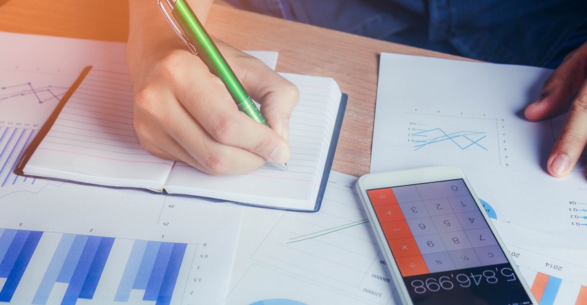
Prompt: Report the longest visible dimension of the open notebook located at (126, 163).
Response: Around 205 millimetres

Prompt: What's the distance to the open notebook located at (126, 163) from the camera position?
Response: Around 447 millimetres

